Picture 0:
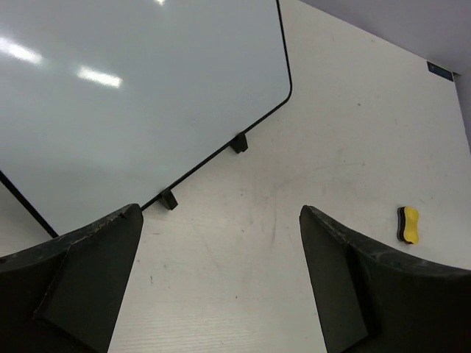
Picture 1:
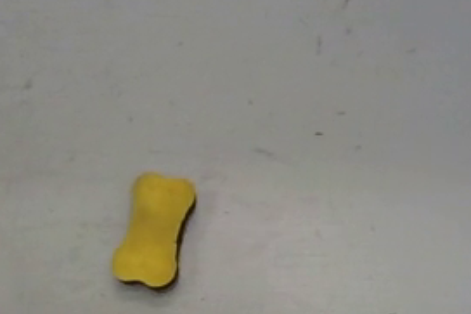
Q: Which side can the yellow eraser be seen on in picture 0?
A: Right
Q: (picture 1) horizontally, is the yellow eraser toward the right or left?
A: Left
